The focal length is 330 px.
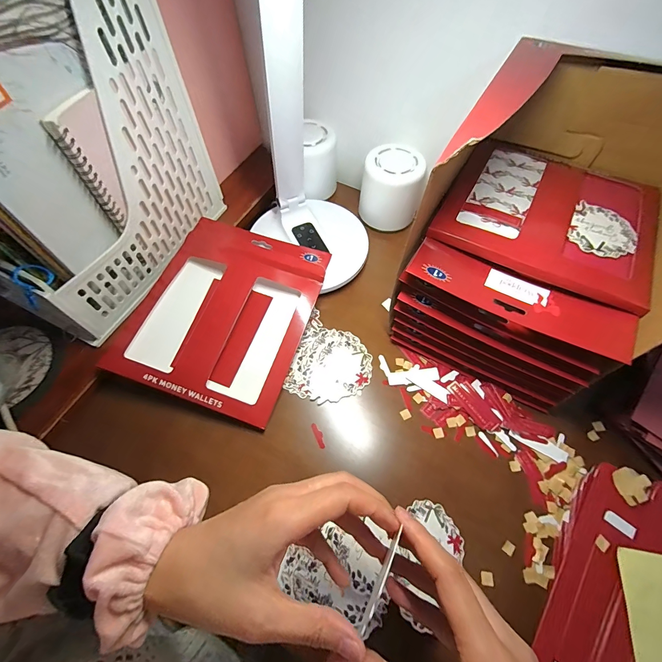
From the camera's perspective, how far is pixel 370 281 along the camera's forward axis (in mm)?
457

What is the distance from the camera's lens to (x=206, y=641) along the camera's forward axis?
0.302 metres

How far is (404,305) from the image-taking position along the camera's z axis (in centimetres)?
36.2

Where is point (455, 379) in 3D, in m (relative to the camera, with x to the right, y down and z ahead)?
(0.146, 0.056, 0.389)

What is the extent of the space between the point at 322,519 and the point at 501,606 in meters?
0.230

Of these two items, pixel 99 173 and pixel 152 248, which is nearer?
pixel 99 173

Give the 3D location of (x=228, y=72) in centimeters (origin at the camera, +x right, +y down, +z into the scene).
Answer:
(-14.6, -36.9, 47.4)

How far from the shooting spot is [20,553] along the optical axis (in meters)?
0.181

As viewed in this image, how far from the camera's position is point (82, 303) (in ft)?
1.165

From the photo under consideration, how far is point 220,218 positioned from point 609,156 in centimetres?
48.7

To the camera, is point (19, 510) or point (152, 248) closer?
point (19, 510)

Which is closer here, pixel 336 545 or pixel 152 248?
pixel 336 545

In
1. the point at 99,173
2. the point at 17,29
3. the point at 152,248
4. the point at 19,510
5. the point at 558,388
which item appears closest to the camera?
the point at 19,510

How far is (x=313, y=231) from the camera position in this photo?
46.6 centimetres

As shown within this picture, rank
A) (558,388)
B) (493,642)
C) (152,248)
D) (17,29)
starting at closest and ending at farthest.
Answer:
1. (493,642)
2. (17,29)
3. (558,388)
4. (152,248)

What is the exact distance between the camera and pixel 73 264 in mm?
341

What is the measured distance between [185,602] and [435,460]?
26.0 centimetres

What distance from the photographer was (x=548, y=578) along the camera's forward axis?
0.302m

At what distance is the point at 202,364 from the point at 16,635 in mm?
236

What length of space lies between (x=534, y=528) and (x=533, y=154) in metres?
0.405

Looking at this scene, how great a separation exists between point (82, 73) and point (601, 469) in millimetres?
586

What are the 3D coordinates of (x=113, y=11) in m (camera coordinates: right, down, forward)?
(-0.178, -0.262, 0.273)

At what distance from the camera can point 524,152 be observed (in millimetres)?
391
